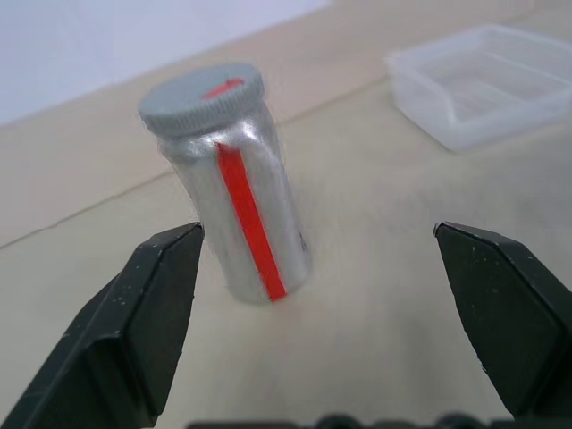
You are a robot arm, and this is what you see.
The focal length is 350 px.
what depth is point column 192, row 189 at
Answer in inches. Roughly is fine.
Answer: 6
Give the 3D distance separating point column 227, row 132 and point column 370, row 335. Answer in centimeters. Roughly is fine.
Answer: 11
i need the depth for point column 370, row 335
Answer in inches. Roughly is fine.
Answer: 6
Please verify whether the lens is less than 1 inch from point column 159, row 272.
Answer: no
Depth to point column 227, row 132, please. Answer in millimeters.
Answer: 136
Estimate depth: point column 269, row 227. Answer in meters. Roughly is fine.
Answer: 0.16
